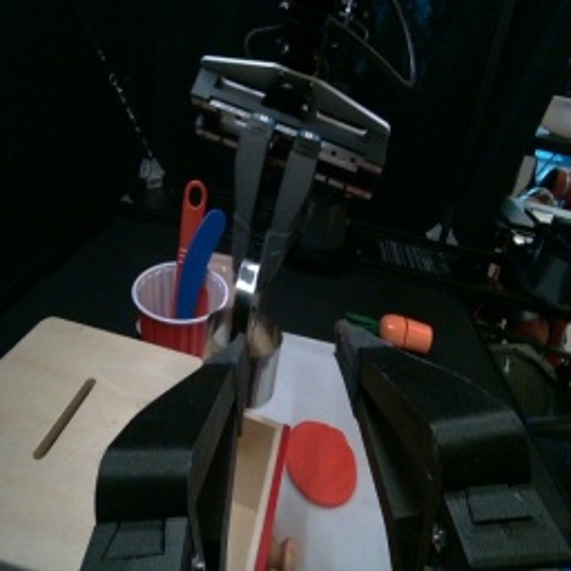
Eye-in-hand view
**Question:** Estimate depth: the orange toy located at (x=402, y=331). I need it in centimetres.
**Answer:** 52.1 cm

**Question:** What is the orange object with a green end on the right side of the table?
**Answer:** It appears to be a toy carrot.

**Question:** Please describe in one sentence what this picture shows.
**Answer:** A robot's gripper reaches over a dark table holding a wooden board, a cup of utensils, a white sheet with a flat red disc, and an orange toy, while another robotic gripper faces it from the far side.

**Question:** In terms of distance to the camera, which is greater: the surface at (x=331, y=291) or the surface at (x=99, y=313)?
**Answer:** the surface at (x=331, y=291)

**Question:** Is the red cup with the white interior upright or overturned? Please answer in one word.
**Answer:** Upright

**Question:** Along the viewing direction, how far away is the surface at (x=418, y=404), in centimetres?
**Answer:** 8.1 cm

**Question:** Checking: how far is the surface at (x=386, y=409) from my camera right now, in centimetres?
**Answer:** 9.8 cm

